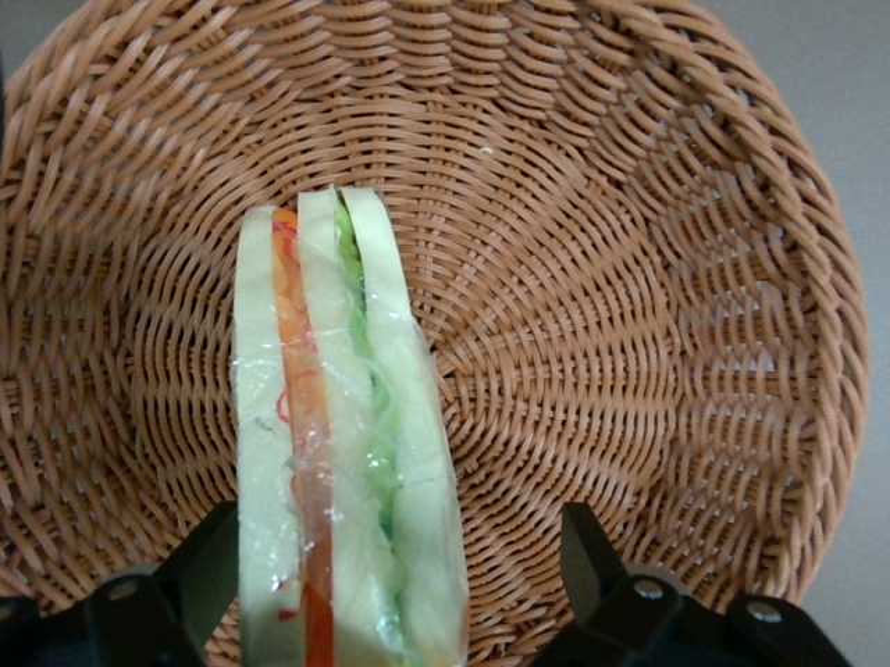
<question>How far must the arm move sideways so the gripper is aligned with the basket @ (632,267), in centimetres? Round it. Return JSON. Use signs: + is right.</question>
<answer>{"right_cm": 8}</answer>
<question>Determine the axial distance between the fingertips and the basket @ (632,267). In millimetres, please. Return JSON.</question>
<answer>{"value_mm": 49}</answer>
